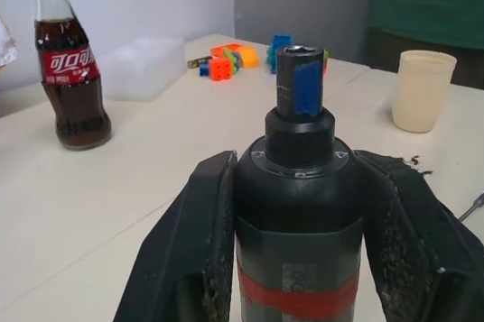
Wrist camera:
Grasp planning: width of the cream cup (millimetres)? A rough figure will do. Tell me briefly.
59 mm
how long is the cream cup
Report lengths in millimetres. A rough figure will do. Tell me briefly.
I make the cream cup about 100 mm.
